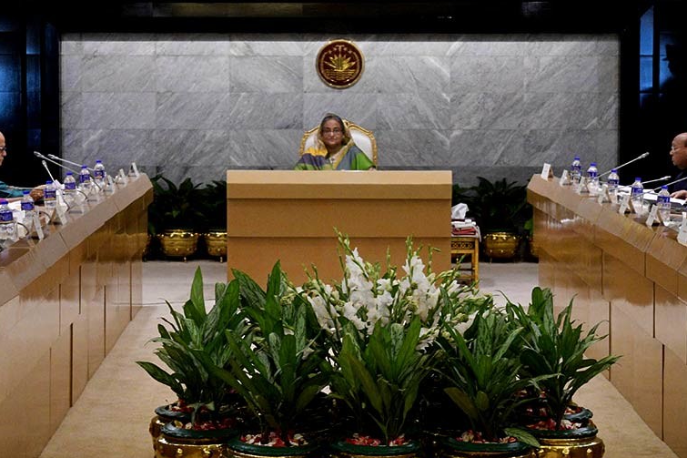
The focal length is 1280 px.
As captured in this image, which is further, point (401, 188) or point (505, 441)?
point (401, 188)

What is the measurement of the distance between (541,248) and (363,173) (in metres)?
1.42

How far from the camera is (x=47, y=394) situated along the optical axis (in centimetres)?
540

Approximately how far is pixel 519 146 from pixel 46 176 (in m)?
4.38

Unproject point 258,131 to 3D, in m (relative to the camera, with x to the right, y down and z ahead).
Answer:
(-0.80, -0.92, 12.07)

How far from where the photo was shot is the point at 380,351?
401cm

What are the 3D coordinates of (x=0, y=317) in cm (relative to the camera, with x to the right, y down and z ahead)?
(-114, 29, 425)

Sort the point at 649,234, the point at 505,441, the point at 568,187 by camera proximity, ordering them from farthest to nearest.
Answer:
the point at 568,187, the point at 649,234, the point at 505,441

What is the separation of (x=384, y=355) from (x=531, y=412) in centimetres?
69

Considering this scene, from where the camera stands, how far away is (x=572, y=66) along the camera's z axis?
12.0m

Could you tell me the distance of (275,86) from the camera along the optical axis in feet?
39.4

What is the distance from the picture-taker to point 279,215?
27.7ft

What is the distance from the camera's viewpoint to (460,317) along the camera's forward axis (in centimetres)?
441

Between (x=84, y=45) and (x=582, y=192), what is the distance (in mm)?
5746

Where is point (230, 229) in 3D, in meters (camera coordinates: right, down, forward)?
(-0.75, 0.01, 8.47)

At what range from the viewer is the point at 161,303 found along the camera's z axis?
9.39 m

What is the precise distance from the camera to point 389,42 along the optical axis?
39.2ft

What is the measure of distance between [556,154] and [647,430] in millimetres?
6691

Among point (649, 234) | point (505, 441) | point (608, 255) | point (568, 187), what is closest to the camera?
point (505, 441)

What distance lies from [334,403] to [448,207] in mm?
4157

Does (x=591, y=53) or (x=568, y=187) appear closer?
(x=568, y=187)

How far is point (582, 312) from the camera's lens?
7.46m

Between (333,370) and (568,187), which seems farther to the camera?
(568,187)
